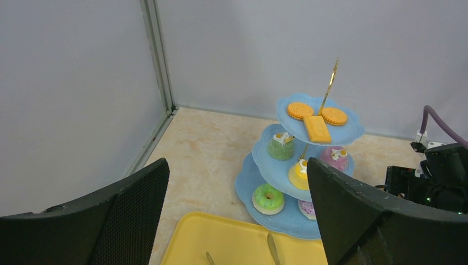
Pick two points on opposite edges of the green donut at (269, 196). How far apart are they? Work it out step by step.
Physical size ≈ 6.1 cm
Opposite edges: (255, 189), (280, 206)
Size in pixels = √((280 − 255)² + (206 − 189)²) = 30 px
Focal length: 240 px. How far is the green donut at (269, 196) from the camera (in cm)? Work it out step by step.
Depth = focal length × physical size ÷ size in pixels = 240 × 6.1 ÷ 30 = 48.8 cm
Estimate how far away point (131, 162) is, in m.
0.645
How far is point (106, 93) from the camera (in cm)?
51.5
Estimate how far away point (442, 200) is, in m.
0.357
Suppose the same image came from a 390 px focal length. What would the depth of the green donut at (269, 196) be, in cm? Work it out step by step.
Depth = focal length × physical size ÷ size in pixels = 390 × 6.1 ÷ 30 = 79.3 cm
